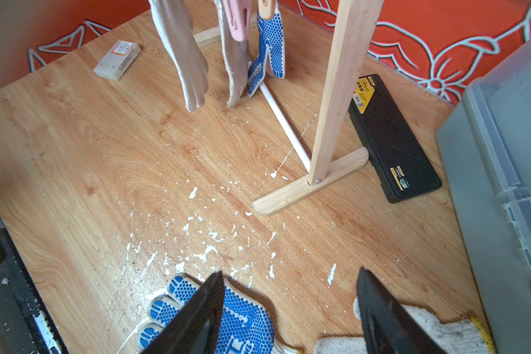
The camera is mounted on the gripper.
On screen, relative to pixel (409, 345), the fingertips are higher.
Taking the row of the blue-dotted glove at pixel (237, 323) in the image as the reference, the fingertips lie above it.
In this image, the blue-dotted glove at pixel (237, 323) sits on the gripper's left.
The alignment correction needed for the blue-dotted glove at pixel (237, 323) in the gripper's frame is 7.2 centimeters to the left and 21.3 centimeters down.
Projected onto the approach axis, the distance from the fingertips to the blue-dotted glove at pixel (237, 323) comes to 9.5 centimeters.
